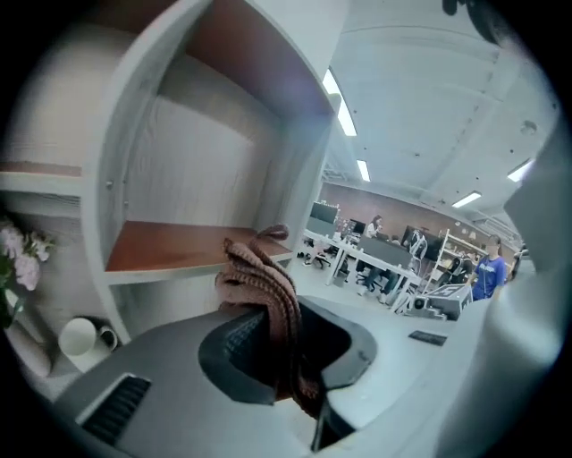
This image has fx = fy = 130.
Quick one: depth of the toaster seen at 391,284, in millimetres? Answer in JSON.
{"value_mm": null}
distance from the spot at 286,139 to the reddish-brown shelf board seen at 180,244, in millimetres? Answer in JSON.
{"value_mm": 277}
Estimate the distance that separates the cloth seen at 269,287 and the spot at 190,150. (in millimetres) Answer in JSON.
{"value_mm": 230}
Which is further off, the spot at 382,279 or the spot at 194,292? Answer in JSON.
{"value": "spot at 382,279"}
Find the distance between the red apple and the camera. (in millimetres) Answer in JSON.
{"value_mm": null}
